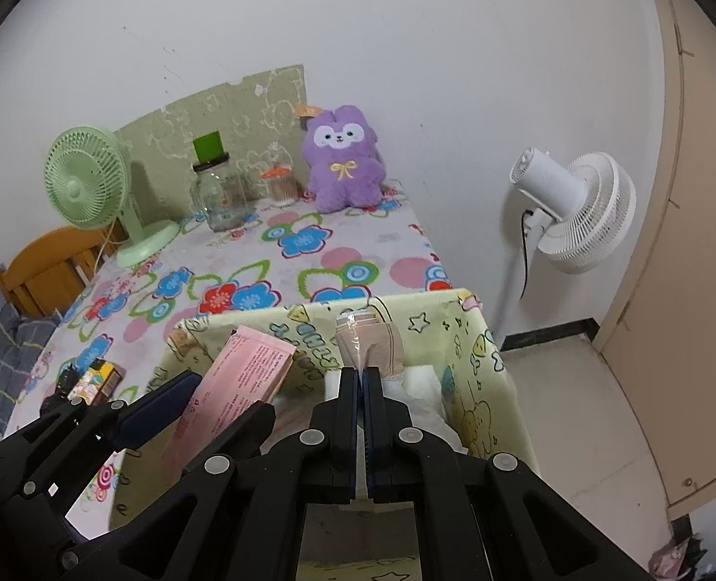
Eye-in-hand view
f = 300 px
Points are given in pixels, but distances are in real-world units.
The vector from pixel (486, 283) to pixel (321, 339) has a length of 78 cm.
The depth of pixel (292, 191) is 57 cm.
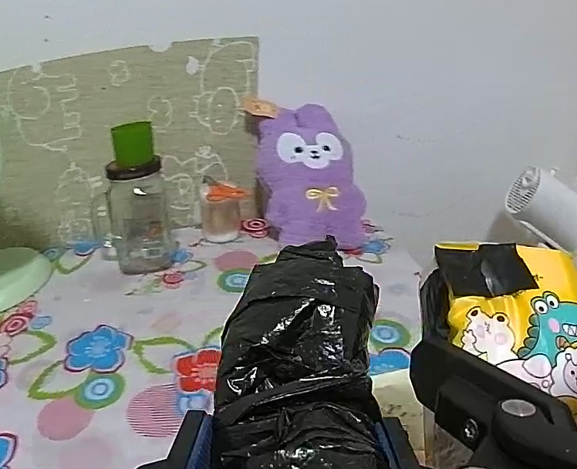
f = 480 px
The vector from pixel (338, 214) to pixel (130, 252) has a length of 27 cm.
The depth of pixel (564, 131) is 84 cm.
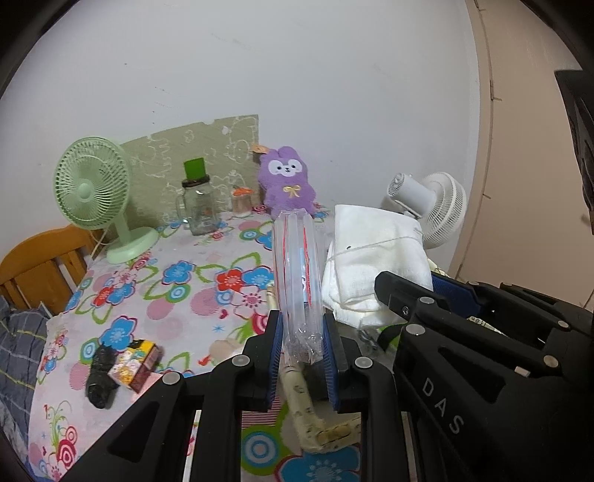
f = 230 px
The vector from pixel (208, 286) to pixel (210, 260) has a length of 8 cm.
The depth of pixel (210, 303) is 34 cm.
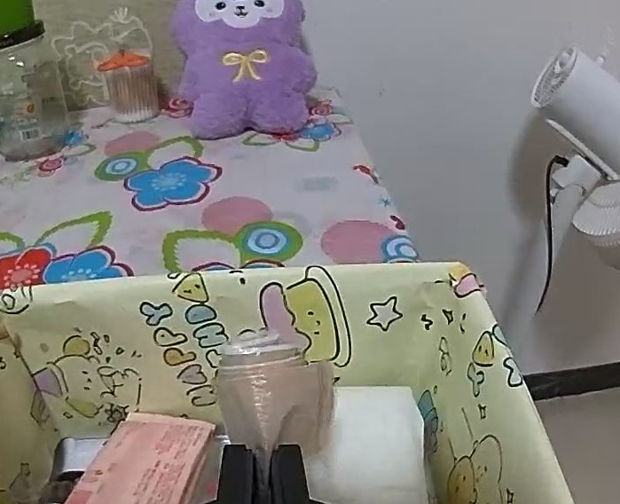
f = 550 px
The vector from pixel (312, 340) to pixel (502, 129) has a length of 65 cm.
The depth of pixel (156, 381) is 21 cm.
